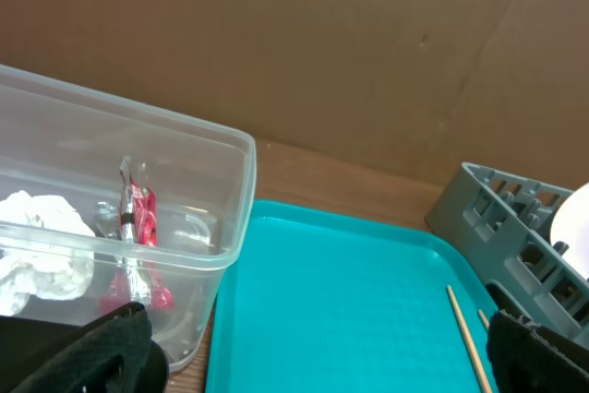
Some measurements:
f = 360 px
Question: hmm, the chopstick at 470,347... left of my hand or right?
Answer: right

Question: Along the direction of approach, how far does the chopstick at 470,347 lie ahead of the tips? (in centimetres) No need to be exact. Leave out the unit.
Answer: 17

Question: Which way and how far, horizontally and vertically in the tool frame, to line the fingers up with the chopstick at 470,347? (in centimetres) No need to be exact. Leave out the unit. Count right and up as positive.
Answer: (15, -21)

